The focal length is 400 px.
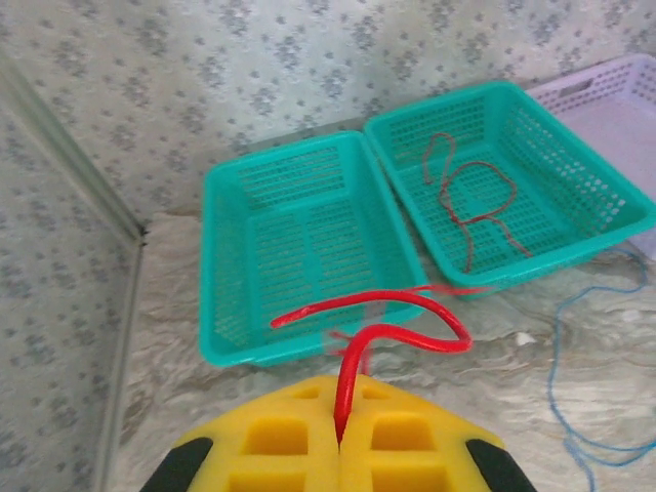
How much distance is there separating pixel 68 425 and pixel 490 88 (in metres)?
0.784

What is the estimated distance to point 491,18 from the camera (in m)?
0.604

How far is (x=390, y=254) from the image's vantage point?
53.3 cm

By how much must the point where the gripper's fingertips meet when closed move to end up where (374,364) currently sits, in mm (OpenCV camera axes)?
(51, 114, 415)

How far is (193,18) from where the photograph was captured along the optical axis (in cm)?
53.3

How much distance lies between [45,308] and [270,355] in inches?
12.78

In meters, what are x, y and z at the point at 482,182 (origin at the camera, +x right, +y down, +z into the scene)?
(0.247, -0.106, 0.665)

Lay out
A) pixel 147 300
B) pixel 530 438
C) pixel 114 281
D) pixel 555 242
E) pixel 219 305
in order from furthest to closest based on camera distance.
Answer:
pixel 114 281, pixel 147 300, pixel 555 242, pixel 219 305, pixel 530 438

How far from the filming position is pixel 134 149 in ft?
2.157

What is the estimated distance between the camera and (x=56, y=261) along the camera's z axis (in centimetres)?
55.9

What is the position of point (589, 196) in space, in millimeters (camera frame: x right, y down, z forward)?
(345, -68, 535)

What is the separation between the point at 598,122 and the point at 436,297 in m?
0.468

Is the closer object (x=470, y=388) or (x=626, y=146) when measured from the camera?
(x=470, y=388)

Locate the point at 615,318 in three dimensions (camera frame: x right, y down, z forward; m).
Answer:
(0.349, 0.088, 0.491)

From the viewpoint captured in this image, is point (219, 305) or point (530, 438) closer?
point (530, 438)

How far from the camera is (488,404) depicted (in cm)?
45.4

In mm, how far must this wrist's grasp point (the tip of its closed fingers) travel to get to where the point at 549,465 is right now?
429

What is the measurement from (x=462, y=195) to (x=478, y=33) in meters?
0.250

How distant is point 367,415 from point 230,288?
0.500 m

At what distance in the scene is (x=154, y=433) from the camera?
498 millimetres

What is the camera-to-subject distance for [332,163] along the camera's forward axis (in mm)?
666

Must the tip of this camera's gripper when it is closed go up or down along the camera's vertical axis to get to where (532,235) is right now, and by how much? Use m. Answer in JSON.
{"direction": "up", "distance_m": 0.052}

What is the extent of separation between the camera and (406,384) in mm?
484

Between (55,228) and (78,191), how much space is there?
98 millimetres

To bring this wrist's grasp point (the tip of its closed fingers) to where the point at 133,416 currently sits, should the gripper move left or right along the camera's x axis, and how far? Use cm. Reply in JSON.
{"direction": "left", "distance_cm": 25.9}

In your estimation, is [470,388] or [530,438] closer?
[530,438]

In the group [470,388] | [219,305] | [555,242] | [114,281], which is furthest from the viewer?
[114,281]
